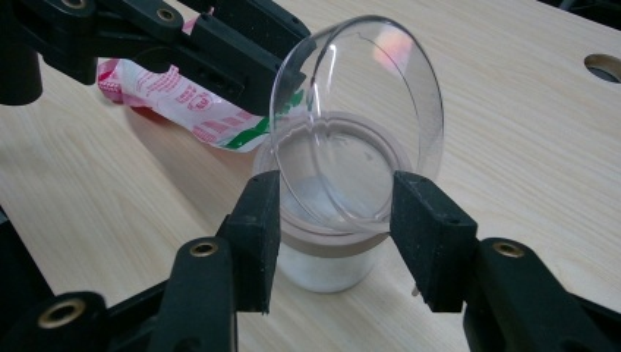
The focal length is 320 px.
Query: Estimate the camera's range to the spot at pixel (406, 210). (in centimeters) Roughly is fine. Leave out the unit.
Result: 9
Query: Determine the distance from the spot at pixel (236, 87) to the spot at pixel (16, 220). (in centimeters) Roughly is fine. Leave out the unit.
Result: 25
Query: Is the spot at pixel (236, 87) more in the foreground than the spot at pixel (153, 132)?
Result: Yes.
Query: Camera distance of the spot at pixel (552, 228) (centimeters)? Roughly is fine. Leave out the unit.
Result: 24
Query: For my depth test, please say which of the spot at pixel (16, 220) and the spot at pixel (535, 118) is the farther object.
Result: spot at pixel (535, 118)
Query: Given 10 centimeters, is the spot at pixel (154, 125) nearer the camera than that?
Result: No.
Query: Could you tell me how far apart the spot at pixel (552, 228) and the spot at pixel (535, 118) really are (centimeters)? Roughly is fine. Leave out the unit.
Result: 12
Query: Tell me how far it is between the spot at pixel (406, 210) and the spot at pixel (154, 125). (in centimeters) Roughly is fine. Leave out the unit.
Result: 28
